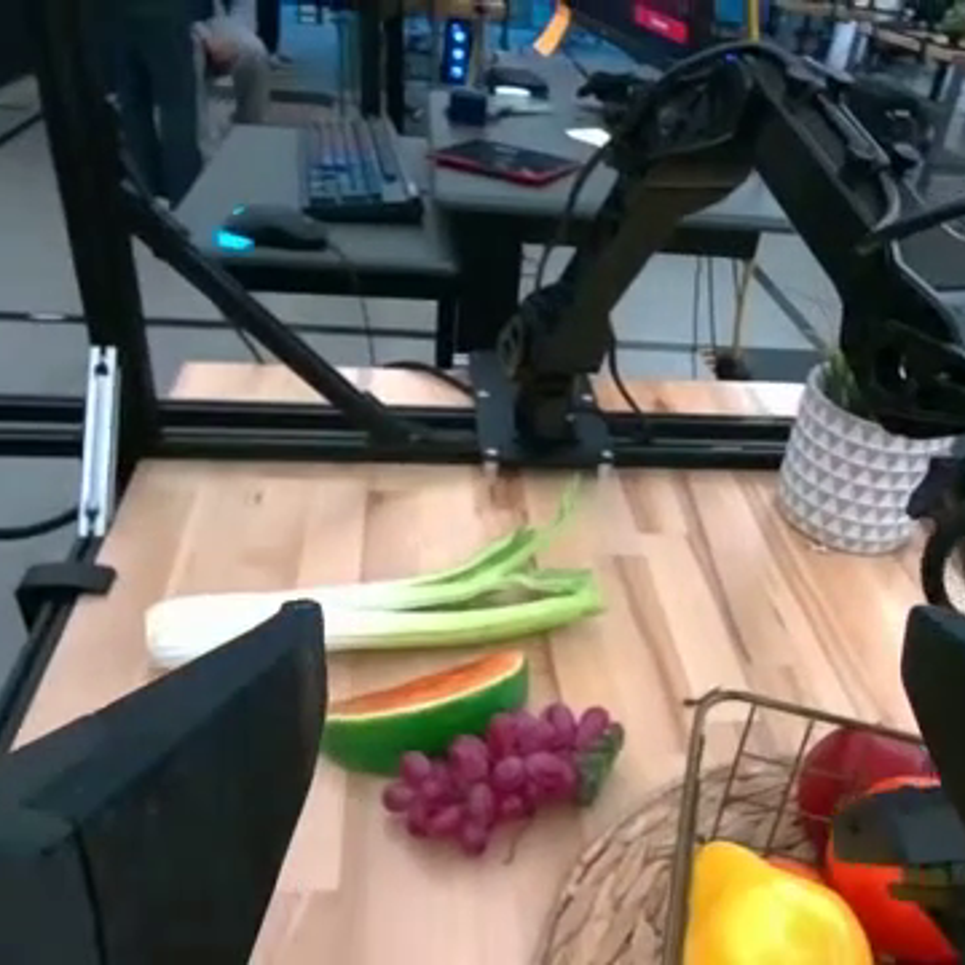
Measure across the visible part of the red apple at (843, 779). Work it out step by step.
Actual size ≈ 6.6 cm
Edge pixels: (799, 812), (897, 741)
Size in the image = √((897 − 799)² + (812 − 741)²) = 121 px
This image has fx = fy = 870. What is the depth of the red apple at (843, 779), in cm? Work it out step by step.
Depth = focal length × actual size ÷ size in the image = 870 × 6.6 ÷ 121 = 47.5 cm
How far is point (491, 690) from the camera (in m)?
0.528
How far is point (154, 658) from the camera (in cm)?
54.0
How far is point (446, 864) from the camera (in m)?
0.474
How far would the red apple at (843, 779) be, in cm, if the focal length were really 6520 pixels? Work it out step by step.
Depth = focal length × actual size ÷ size in the image = 6520 × 6.6 ÷ 121 = 355.6 cm
